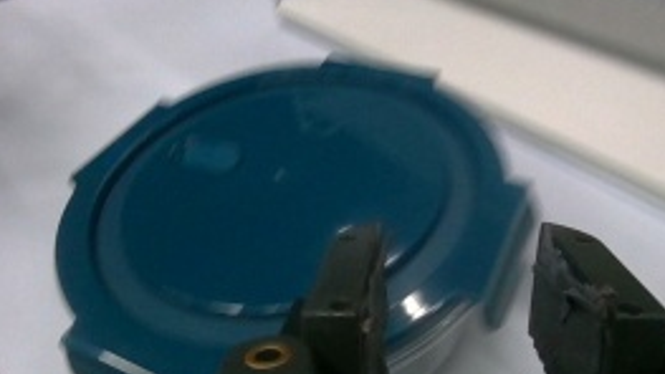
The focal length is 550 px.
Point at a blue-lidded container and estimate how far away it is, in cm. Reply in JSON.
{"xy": [304, 150], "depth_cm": 19.4}
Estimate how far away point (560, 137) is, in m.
0.27
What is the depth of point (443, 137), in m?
0.19
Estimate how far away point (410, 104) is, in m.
0.21
